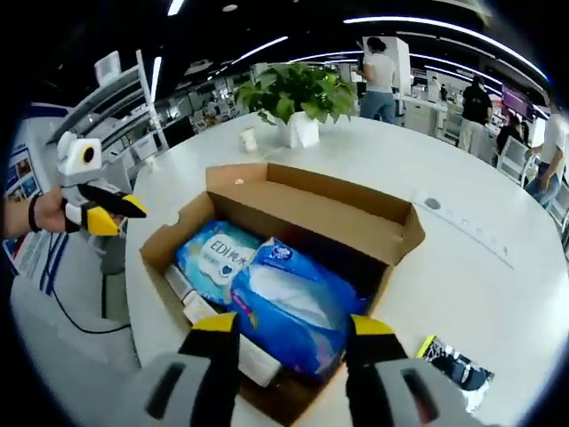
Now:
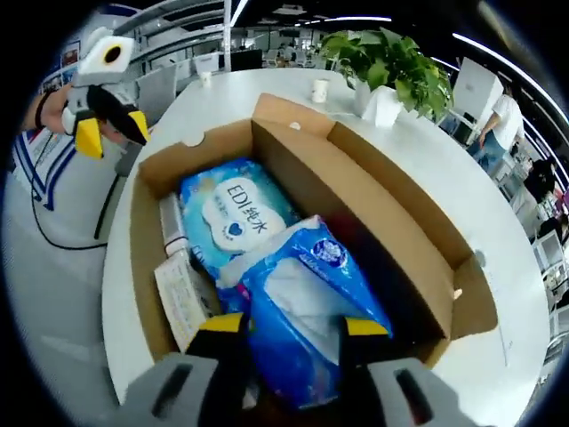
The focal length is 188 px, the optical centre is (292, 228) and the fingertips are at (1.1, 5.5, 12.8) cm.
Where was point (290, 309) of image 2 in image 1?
[277, 298]
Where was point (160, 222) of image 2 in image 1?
[171, 288]
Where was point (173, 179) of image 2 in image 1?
[169, 253]
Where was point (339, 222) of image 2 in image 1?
[289, 234]
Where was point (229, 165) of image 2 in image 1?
[205, 230]
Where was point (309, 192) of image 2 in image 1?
[266, 225]
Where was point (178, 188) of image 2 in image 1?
[175, 259]
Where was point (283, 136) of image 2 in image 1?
[233, 194]
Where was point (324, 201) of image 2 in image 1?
[278, 227]
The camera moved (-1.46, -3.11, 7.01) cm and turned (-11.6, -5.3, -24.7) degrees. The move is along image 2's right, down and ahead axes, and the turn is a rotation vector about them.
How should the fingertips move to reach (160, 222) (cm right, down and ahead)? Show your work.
In image 1: (171, 288)
Lens distortion: too large to triangulate
Estimated depth ≈ 17.9 cm
Right of the camera ≈ -15.4 cm
Down from the camera ≈ -0.7 cm
From the fingertips = (right, down, depth) − fingertips = (-15.4, -0.7, 17.9) − (1.1, 5.5, 12.8) = (-16.5, -6.2, 5.1) cm
Is that point where the fingertips would close? no
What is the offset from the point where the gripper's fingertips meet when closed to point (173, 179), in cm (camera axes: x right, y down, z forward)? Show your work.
In image 1: (169, 253)
Lens distortion: too large to triangulate
Estimated depth ≈ 19.5 cm
Right of the camera ≈ -14.9 cm
Down from the camera ≈ -6.2 cm
From the fingertips = (right, down, depth) − fingertips = (-14.9, -6.2, 19.5) − (1.1, 5.5, 12.8) = (-16.0, -11.7, 6.7) cm
Is that point where the fingertips would close? no
